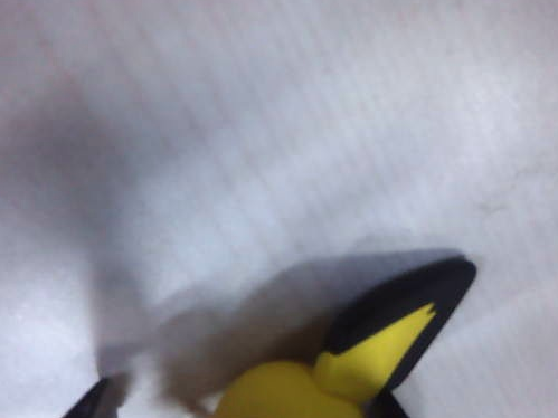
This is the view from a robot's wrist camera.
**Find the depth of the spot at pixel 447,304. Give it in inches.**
Approximately 3.6 in.

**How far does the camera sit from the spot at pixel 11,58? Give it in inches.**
Estimated at 2.7 in.

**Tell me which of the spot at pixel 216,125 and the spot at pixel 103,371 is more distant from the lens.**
The spot at pixel 103,371, I'd say.

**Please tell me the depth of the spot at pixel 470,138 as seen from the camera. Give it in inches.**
Estimated at 3.1 in.

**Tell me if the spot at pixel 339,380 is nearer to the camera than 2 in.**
no

